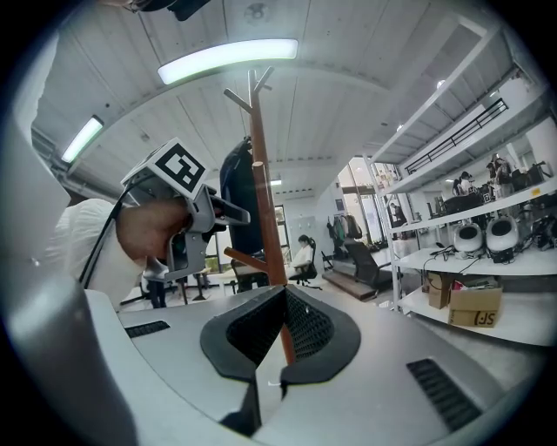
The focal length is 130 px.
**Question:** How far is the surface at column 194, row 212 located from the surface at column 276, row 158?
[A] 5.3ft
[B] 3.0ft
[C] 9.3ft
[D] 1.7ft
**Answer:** C

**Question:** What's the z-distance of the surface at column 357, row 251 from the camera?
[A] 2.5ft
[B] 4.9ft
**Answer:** B

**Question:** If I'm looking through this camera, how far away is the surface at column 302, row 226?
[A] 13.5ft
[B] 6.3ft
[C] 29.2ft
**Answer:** A

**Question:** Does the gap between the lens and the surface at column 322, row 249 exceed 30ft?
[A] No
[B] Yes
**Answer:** A

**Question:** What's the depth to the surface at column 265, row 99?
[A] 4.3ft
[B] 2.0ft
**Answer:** A

